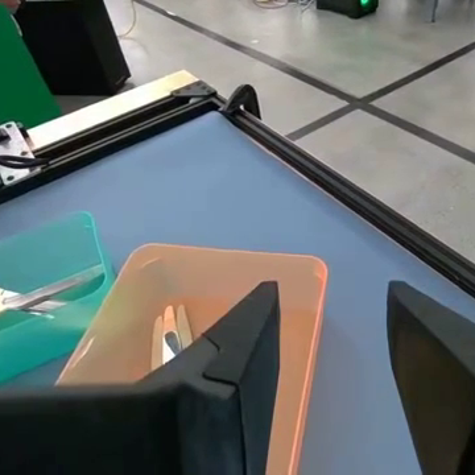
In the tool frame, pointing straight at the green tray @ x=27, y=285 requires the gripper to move down.
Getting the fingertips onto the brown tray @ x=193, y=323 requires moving 10.4 cm left, 17.0 cm down and 26.3 cm forward.
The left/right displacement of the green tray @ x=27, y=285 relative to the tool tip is 28.8 cm left.
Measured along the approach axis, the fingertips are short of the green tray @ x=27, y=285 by 30.7 cm.
